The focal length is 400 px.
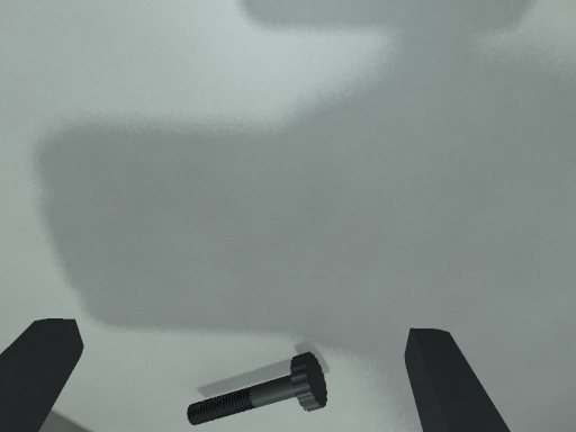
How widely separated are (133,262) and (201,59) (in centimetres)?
5.2

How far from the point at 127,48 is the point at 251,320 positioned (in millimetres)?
70

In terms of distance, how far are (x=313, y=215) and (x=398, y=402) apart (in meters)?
0.072

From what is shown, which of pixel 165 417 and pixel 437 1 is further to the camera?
pixel 165 417

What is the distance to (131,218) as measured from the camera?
93 millimetres

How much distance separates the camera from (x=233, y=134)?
0.081m

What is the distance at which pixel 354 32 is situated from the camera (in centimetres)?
7.1

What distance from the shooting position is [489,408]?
0.208ft

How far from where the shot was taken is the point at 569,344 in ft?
0.355

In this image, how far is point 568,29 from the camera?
0.069m

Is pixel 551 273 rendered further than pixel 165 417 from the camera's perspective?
No

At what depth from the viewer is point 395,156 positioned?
0.082m

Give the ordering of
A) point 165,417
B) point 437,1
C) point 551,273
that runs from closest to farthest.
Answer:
point 437,1 < point 551,273 < point 165,417

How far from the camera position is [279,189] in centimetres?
8.7

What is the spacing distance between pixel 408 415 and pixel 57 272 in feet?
0.362

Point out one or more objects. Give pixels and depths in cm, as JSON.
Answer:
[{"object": "tray", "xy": [290, 203], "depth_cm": 8.9}, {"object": "bolt", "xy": [267, 393], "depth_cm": 10.9}]

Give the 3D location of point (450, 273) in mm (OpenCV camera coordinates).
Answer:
(39, 14, 97)

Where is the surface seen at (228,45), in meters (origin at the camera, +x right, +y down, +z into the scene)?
(-0.011, -0.031, 0.073)
